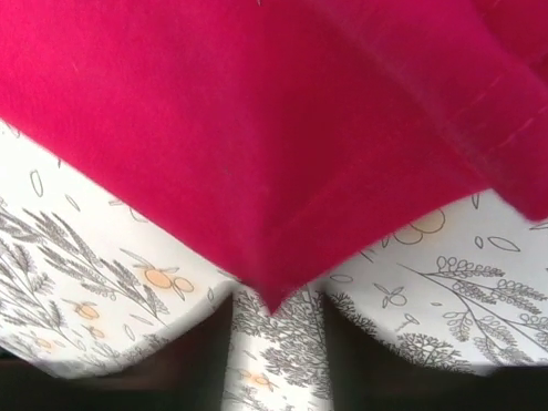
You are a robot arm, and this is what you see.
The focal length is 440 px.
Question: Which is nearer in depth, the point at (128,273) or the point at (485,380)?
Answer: point at (485,380)

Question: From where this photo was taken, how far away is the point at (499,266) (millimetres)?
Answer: 121

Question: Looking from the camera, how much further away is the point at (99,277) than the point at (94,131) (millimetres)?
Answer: 58

